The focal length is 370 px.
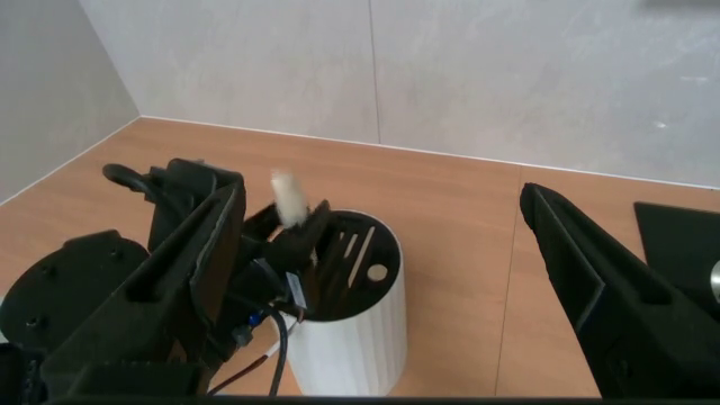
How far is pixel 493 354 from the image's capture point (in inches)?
18.84

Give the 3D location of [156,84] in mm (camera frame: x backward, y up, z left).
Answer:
(-1008, 322, 556)

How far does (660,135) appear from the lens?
0.662 m

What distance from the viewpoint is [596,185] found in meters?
0.703

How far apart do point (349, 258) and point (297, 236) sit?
89 mm

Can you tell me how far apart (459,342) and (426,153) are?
0.462 meters

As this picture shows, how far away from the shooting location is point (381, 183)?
30.80 inches

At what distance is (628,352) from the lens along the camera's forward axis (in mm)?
74

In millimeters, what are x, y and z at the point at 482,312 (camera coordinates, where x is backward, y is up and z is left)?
(-528, -161, -180)

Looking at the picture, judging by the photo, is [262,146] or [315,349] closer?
[315,349]

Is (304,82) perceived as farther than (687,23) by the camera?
Yes

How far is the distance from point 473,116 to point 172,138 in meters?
0.822

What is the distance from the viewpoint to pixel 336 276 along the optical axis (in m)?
0.360

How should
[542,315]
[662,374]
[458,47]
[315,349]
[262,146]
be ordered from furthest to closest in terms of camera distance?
[262,146] > [458,47] > [542,315] > [315,349] > [662,374]

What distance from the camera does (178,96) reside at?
3.312 feet

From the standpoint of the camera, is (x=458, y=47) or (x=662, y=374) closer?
(x=662, y=374)

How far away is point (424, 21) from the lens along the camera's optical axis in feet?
2.196

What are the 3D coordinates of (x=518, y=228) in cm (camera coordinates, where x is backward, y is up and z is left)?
(-64.1, -4.9, -28.2)

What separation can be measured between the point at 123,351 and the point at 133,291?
0.60 inches

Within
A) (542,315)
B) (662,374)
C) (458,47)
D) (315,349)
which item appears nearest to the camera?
(662,374)

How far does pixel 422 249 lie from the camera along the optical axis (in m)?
0.629

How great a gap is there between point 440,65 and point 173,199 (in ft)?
2.011

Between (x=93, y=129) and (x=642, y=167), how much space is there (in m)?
1.322
